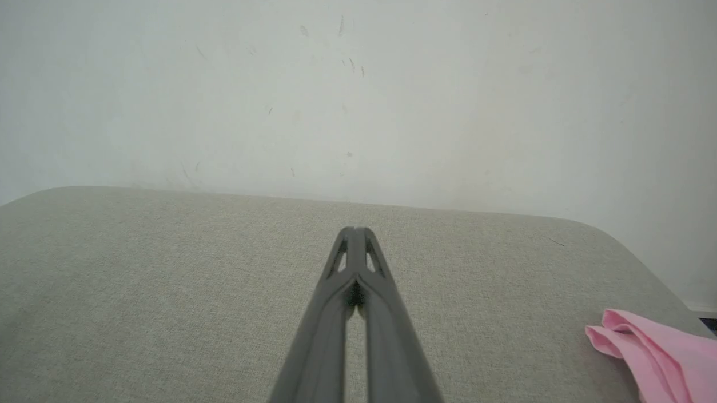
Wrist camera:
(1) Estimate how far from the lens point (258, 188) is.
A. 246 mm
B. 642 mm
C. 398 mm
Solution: B.
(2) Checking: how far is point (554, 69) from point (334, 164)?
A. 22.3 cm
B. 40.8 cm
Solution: B.
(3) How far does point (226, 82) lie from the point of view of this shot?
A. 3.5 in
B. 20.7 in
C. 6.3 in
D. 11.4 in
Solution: B.
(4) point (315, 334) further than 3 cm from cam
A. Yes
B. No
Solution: A.
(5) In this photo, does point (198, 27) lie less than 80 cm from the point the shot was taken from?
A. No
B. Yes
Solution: B.
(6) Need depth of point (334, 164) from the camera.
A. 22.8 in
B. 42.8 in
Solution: A.
